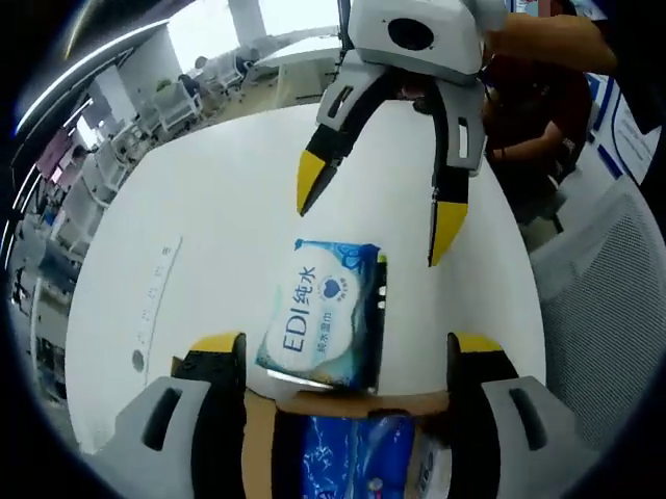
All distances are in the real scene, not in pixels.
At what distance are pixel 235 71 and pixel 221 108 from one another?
0.806 m

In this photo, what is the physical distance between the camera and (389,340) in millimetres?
214

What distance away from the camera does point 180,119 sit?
6.645ft

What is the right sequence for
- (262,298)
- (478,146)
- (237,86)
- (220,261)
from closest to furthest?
(478,146)
(262,298)
(220,261)
(237,86)

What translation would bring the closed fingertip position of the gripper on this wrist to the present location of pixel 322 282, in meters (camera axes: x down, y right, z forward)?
(-0.017, -0.015, 0.058)

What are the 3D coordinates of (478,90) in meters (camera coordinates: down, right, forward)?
(-0.094, 0.085, 0.093)

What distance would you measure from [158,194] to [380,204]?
21.27 inches

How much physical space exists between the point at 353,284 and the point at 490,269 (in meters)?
0.195

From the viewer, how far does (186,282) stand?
0.271m

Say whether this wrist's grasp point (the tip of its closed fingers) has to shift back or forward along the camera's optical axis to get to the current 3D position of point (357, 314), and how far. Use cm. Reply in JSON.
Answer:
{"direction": "forward", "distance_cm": 4.9}

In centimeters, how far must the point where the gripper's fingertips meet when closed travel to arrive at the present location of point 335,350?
4.5

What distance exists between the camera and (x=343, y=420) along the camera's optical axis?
0.134 meters

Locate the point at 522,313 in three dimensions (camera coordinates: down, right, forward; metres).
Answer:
(0.092, 0.232, 0.201)

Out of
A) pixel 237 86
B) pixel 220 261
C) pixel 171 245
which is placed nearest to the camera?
pixel 220 261

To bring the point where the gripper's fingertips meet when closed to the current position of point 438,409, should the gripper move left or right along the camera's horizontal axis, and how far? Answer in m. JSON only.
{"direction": "right", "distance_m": 0.067}

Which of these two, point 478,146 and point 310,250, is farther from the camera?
point 310,250

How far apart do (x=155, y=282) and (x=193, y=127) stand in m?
3.249

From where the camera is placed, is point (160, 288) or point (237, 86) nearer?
point (160, 288)

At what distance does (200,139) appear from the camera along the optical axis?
527 millimetres

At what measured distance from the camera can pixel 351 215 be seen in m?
0.305

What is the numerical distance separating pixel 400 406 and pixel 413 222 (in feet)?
0.747

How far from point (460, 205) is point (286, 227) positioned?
0.238 m

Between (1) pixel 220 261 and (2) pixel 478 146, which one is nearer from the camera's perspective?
(2) pixel 478 146

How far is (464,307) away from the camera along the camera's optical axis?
221 millimetres

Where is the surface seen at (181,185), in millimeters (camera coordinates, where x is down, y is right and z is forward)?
(-133, -380, 406)

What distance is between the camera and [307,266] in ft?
0.628

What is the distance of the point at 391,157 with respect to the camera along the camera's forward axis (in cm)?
36.6
